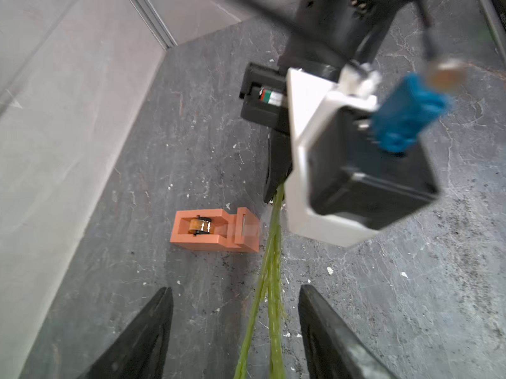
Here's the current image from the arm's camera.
<question>Sideways, where's the small orange block-shaped tape dispenser seen at (206, 229) compared to the fingertips? Reply in plain English.</question>
<answer>0.037 m to the left, more or less.</answer>
<question>Tell me whether the jaws would still fall short of the small orange block-shaped tape dispenser seen at (206, 229) once pushed 0.087 m along their axis.</question>
<answer>Yep</answer>
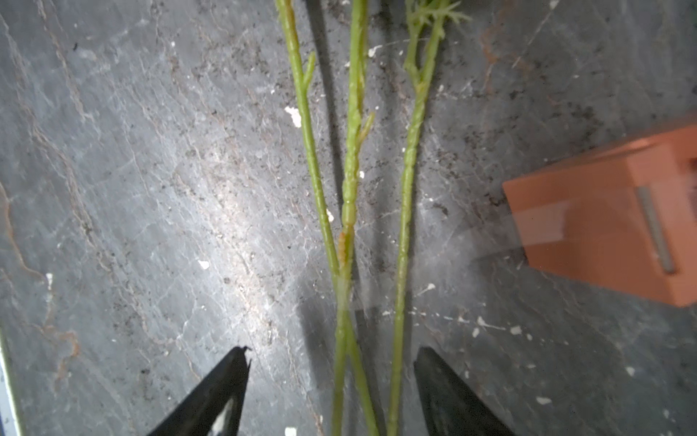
<question>Sideways, where's the orange dispenser seen at (625, 247) compared to the fingertips? Reply in plain English.</question>
<answer>0.085 m to the right, more or less.</answer>
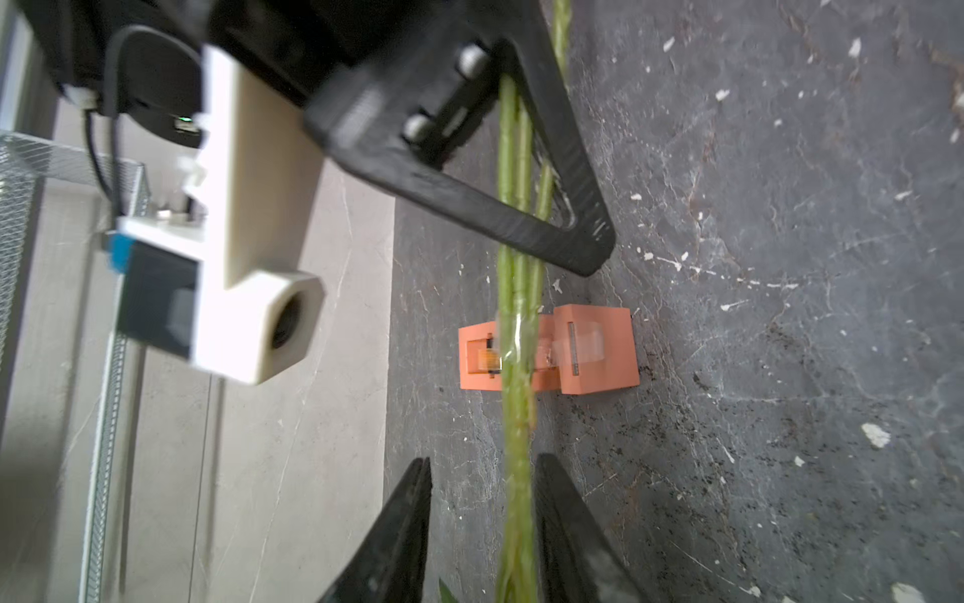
<question>Sideways, where's the orange dispenser seen at (584, 348) compared to the fingertips? Reply in plain English.</question>
<answer>0.054 m to the right, more or less.</answer>
